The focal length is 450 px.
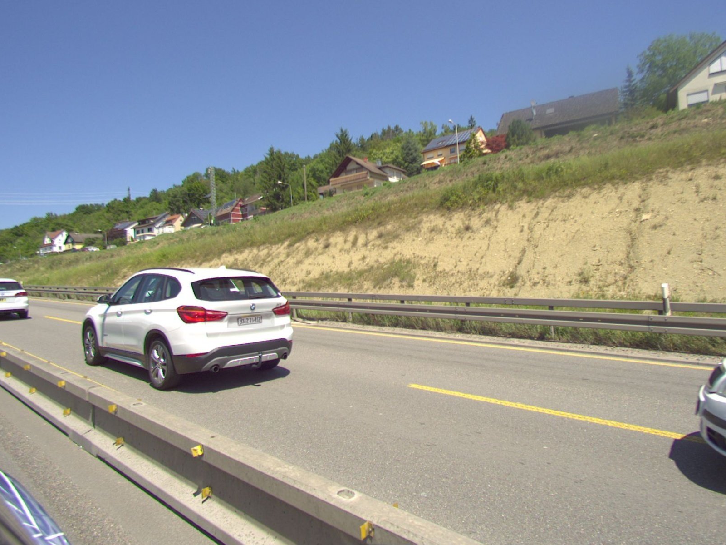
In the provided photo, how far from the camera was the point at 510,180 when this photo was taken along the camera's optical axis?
21310 mm

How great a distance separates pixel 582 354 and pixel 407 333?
14.1 ft

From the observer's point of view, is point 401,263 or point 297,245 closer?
point 401,263

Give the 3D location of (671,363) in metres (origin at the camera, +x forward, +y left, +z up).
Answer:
(7.00, -4.87, -1.40)

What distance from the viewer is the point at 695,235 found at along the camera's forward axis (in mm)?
12907

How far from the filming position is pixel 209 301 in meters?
5.69

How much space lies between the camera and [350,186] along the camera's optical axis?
75997 mm

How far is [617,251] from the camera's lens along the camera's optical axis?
14.0 m

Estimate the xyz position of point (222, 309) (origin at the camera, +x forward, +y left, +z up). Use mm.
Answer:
(5035, 1548, -389)

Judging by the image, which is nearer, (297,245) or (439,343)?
(439,343)

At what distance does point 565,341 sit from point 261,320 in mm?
6775

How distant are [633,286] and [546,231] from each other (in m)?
4.83

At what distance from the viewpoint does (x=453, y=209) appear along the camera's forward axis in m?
21.7

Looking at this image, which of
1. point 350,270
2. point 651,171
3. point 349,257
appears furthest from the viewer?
point 349,257

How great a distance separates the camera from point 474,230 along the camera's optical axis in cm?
1905

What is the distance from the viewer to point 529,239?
16.7 metres

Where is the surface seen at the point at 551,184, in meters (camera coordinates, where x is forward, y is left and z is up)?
(19.52, -8.27, 3.73)

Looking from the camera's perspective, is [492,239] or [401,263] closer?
[492,239]

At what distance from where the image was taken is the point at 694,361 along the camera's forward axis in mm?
6953

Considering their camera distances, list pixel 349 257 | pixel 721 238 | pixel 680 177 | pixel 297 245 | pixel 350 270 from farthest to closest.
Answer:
1. pixel 297 245
2. pixel 349 257
3. pixel 350 270
4. pixel 680 177
5. pixel 721 238

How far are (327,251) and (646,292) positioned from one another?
15520mm

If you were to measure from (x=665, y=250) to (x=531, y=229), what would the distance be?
195 inches

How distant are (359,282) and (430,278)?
348cm
